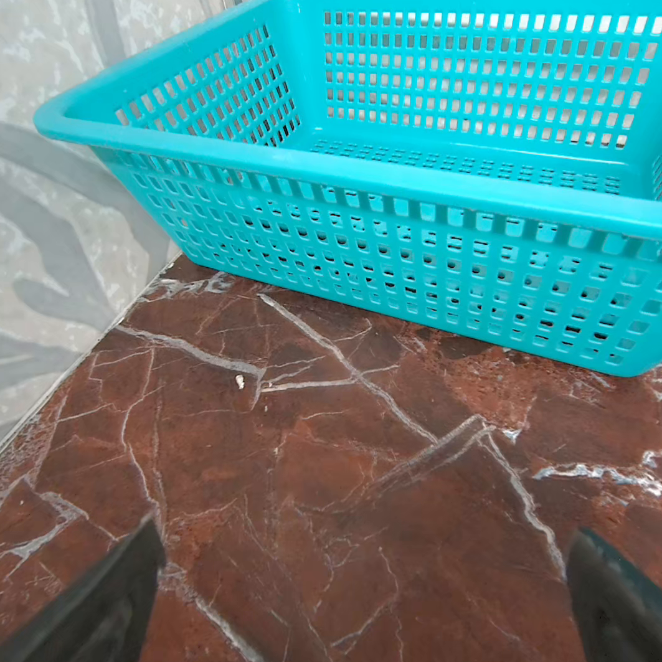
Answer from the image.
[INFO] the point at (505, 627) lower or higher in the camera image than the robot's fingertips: lower
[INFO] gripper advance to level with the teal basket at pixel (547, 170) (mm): 278
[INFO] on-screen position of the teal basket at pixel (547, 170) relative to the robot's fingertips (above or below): above
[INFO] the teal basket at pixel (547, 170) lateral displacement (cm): right 15
